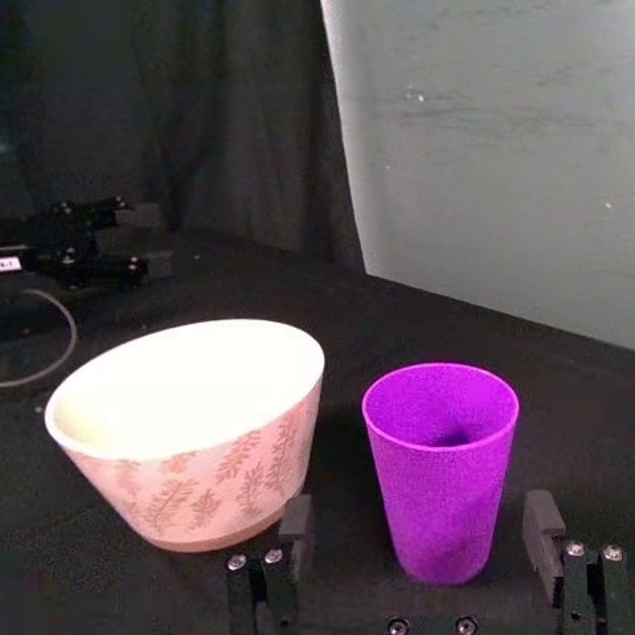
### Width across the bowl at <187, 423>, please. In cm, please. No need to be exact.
11 cm

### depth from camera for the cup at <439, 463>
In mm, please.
192 mm

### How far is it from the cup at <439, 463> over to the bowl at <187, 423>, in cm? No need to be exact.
19 cm

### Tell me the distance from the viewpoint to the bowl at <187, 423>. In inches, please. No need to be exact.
13 in

